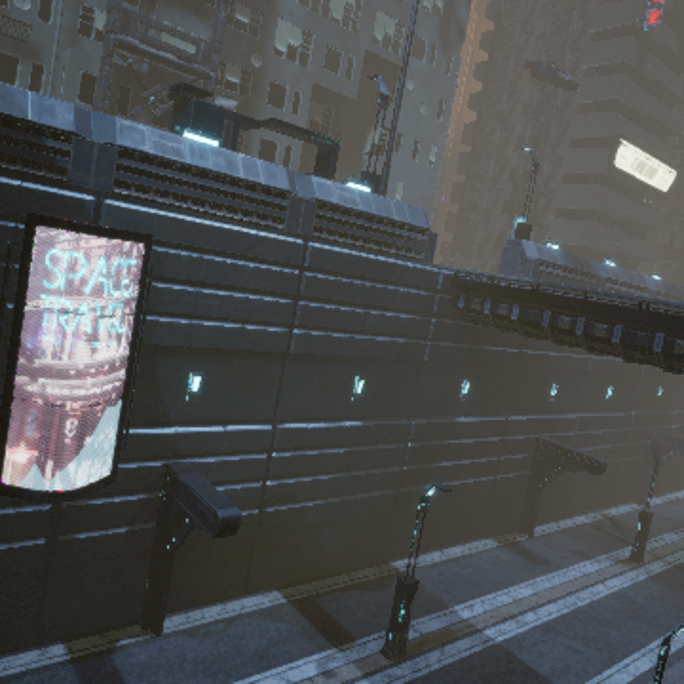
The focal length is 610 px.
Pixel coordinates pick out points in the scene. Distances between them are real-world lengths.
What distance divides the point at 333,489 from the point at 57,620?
8766 mm

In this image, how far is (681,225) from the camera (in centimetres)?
6257

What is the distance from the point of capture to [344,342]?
2106 cm

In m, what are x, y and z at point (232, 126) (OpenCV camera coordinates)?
(-3.39, -7.00, 20.22)

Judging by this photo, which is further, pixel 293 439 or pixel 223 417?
pixel 293 439

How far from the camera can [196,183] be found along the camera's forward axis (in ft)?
57.8

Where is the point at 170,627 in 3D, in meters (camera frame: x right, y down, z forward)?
(-4.90, 8.41, 19.00)

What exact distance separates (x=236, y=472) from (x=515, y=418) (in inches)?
544

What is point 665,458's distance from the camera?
116ft

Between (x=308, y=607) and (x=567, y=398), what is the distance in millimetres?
16755

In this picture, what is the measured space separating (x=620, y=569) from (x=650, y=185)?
122 ft

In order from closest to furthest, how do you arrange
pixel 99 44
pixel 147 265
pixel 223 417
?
pixel 147 265
pixel 223 417
pixel 99 44

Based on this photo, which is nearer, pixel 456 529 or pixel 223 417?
pixel 223 417

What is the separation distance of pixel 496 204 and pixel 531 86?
1096 centimetres

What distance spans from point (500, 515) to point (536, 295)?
13.4m

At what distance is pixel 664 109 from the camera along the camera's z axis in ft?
165

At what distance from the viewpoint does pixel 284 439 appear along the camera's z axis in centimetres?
2047

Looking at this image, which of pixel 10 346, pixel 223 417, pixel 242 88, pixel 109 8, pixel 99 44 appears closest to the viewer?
pixel 10 346

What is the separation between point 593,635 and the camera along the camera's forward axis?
2109 centimetres

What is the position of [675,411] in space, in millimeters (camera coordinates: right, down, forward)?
(22308, 4643, 37953)

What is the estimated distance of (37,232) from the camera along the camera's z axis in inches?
590

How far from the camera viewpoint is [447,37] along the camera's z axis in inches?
1520
